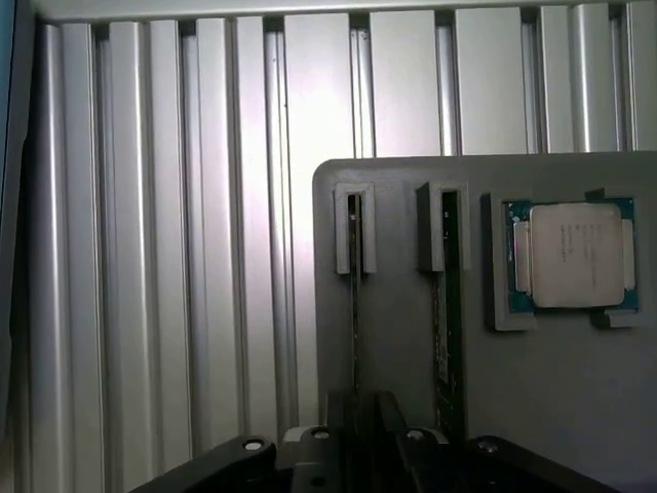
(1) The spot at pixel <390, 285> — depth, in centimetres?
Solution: 17.6
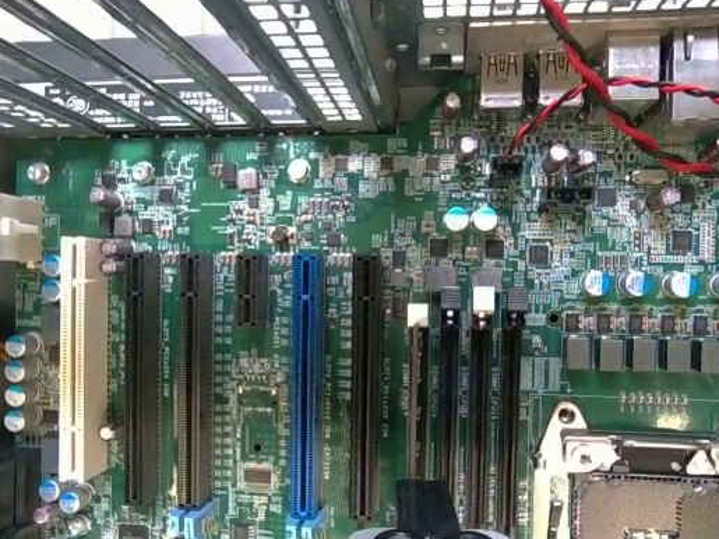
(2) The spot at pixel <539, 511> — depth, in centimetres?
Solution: 18.0
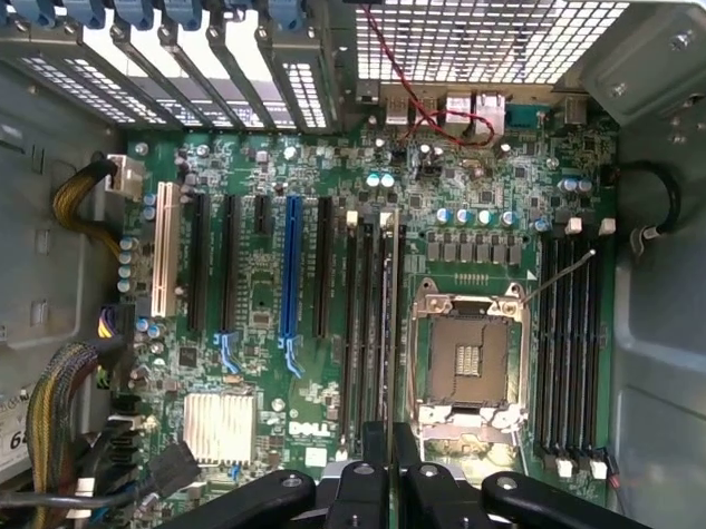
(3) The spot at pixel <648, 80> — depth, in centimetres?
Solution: 19.7
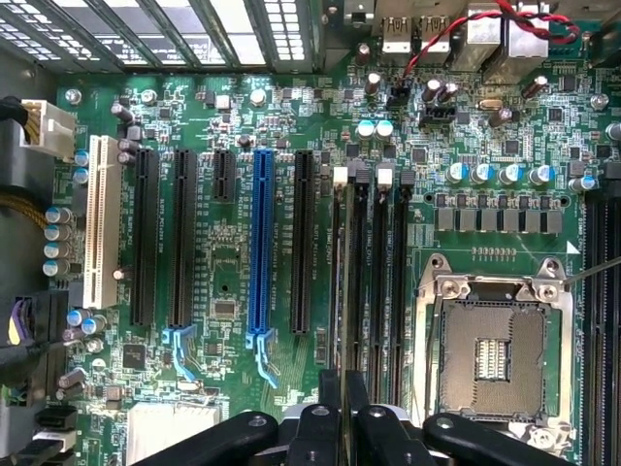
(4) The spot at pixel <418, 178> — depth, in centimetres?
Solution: 19.3
